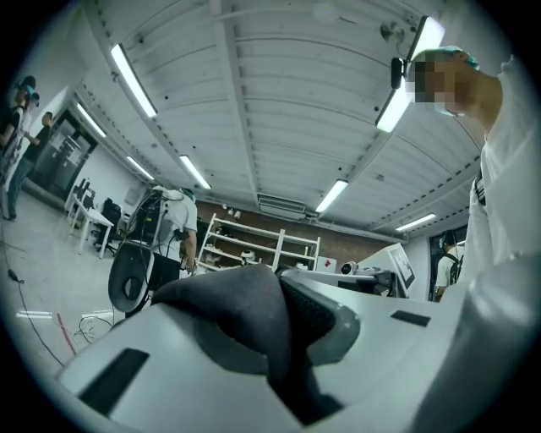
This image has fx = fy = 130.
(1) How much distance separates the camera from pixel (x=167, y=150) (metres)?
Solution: 2.28 metres.
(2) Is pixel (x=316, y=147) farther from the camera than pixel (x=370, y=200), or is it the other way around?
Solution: Pixel (x=370, y=200).
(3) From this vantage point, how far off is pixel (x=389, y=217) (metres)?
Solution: 2.96 metres.
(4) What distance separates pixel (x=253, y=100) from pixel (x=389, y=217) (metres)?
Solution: 4.27 metres.
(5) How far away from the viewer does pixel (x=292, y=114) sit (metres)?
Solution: 1.42 metres.
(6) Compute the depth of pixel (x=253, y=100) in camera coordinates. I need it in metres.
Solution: 1.32 metres.
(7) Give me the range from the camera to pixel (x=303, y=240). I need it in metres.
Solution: 3.29 metres.
